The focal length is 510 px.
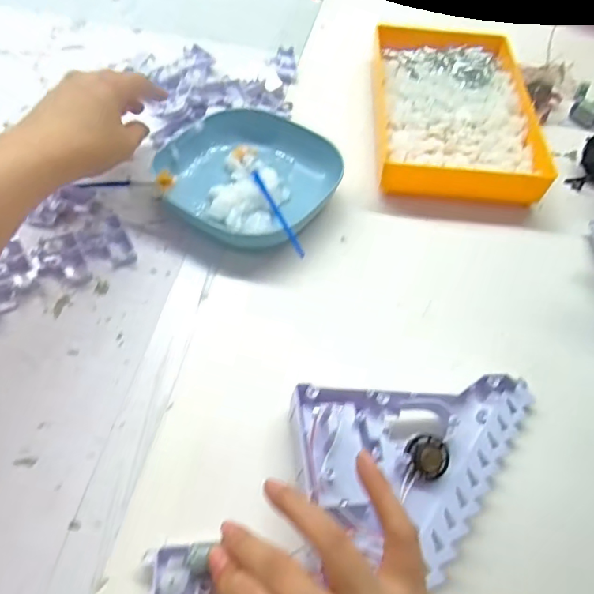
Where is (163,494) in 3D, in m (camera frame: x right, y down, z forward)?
(-0.077, 0.113, 0.292)

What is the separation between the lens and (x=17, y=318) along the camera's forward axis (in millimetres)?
354

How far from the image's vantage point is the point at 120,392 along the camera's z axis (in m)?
0.329

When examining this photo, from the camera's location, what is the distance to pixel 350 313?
377 mm

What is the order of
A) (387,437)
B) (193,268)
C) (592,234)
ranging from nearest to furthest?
1. (387,437)
2. (193,268)
3. (592,234)

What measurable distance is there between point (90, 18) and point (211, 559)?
2.041ft

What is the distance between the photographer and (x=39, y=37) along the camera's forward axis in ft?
1.875

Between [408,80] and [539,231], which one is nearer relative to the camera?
[539,231]

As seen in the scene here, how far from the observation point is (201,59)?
546mm

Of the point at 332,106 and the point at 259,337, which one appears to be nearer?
the point at 259,337

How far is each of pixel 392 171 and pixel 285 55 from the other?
0.732 feet

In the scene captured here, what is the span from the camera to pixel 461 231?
17.24 inches

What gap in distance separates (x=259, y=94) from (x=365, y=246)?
0.214 meters

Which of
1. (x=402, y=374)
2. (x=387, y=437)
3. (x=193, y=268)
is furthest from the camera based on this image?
(x=193, y=268)

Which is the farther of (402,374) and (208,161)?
(208,161)

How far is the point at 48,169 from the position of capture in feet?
1.018

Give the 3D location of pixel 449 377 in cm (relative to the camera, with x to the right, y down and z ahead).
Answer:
(10.2, 5.4, 34.0)

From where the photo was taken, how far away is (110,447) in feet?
1.007

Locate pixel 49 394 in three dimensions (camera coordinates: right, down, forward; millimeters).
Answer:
(-158, 62, 325)

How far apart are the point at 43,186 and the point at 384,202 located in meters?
0.270

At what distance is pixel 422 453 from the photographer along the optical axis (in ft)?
0.949

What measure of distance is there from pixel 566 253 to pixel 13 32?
62.5 centimetres

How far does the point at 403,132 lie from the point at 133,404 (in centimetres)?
33.9
